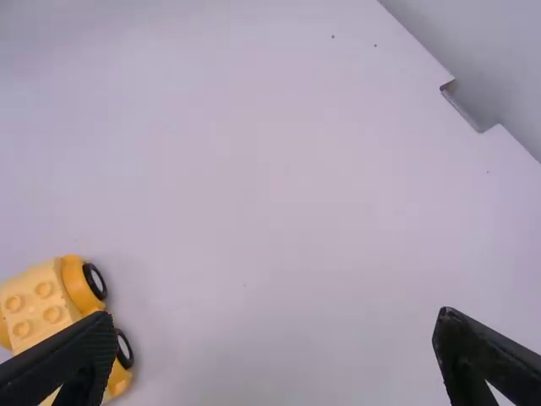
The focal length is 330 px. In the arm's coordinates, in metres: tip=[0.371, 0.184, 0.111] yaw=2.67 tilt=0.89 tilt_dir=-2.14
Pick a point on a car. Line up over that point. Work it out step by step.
Car: at (42, 309)
Spot straight below the gripper: (249, 346)
Error right in the image ≈ -0.123 m
Error up in the image ≈ 0.018 m
Image right, in the arm's axes = (cos(yaw), sin(yaw)) = (cos(2.67), sin(2.67)) = (-0.891, 0.454)
Image up, in the arm's axes = (-sin(yaw), cos(yaw)) = (-0.454, -0.891)
Move = error right · image right + error up · image up = -0.123 · (-0.891, 0.454) + 0.018 · (-0.454, -0.891) = (0.101, -0.072) m
New position = tip + move = (0.371, 0.184) + (0.101, -0.072) = (0.472, 0.112) m
Distance to move = √(0.101² + (-0.072)²) = 0.124 m
Lined up before moving (within 0.02 m)? 0.124 ≥ 0.02, so no
